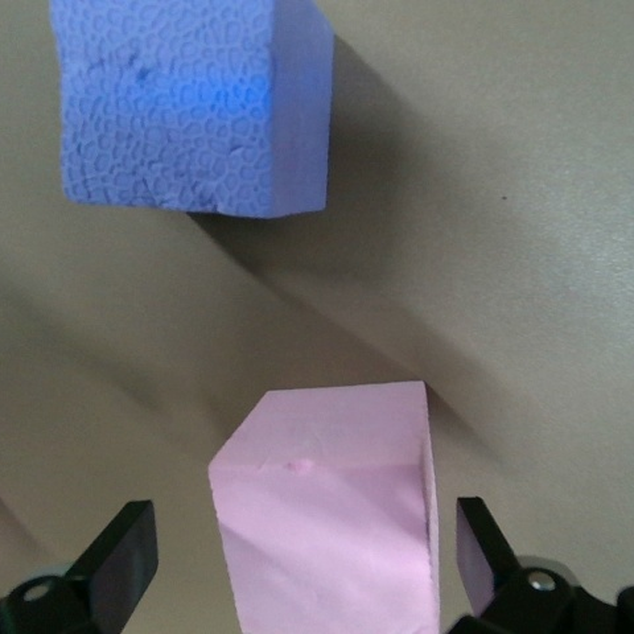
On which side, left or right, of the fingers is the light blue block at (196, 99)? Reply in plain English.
For alignment with the light blue block at (196, 99), the direction of travel is left.
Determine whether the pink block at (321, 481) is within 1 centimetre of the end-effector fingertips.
no
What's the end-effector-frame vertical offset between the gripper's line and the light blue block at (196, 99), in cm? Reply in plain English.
In the wrist view, the vertical jog that puts the tool tip in line with the light blue block at (196, 99) is 11.4 centimetres up.
